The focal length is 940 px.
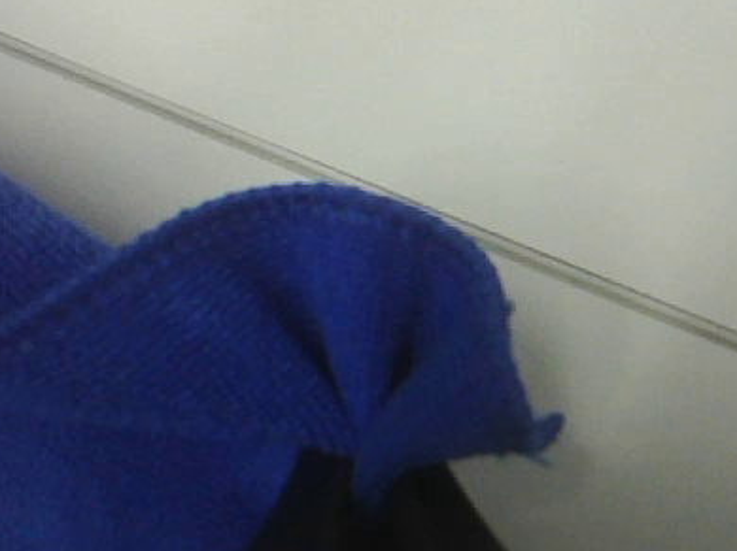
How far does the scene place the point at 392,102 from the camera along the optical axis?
0.594 ft

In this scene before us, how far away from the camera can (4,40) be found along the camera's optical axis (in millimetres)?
186

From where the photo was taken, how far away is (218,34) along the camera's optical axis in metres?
0.19

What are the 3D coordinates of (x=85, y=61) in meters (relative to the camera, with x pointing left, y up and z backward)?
(0.055, 0.042, -0.185)

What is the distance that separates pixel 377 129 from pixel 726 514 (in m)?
0.09

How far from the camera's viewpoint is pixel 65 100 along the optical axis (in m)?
0.18

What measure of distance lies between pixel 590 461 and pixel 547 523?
0.042 feet

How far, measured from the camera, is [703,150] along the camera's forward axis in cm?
17.7

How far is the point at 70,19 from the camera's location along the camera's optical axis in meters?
0.19

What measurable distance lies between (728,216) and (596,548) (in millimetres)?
64

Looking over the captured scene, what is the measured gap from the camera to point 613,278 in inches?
6.64

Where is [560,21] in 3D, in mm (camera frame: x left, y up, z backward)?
(-38, 50, -187)

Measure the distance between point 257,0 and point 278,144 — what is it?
3.3cm

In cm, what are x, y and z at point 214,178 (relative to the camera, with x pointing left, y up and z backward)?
(2.9, 1.8, -17.6)

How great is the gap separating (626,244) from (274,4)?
83 millimetres

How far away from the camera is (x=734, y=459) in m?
0.16

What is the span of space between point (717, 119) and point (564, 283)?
0.148 feet

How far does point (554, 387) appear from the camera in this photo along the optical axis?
0.534ft
